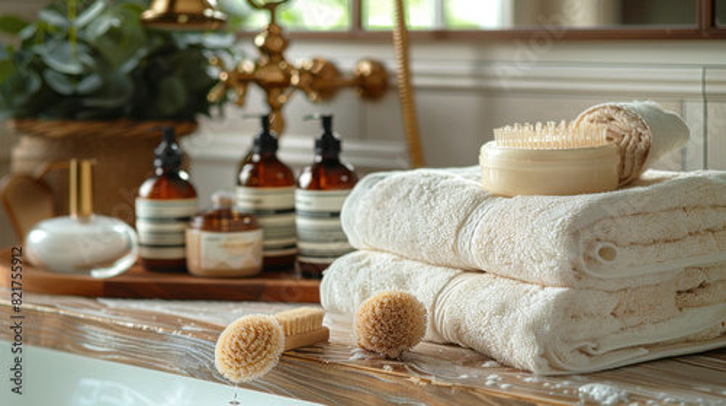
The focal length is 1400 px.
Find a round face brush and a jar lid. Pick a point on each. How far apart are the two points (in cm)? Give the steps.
Round face brush: pixel (549, 160), depth ≈ 127.2 cm
Jar lid: pixel (224, 215), depth ≈ 152.4 cm
Gap in the image plane ≈ 32.4 cm
Depth gap = 152.4 - 127.2 = 25.2 cm
Straight-line distance = √(gap in the image plane² + depth gap²) = √(32.4² + 25.2²) = 41.0 cm
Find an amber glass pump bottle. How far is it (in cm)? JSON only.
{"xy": [323, 203], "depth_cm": 150.9}
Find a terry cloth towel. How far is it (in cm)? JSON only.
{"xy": [638, 134], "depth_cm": 131.0}
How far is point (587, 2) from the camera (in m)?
1.65
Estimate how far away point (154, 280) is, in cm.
154.4
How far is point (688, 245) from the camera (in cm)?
124.5
